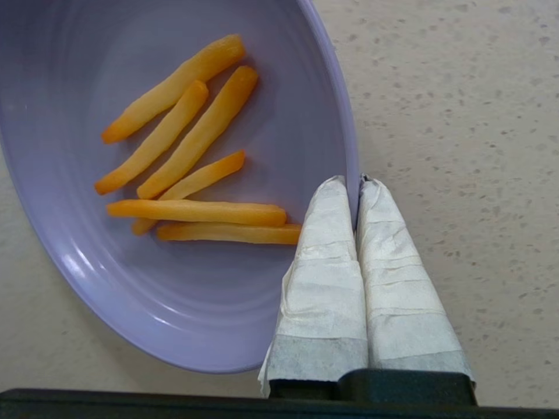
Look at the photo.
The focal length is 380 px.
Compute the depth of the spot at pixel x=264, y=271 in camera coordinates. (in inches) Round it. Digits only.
8

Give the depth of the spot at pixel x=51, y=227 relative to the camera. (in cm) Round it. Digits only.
22

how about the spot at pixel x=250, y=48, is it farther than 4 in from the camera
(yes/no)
Yes.

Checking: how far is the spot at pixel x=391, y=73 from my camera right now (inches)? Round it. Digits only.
7

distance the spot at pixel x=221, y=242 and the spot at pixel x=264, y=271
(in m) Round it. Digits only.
0.03

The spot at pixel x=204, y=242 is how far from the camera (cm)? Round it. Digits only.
21

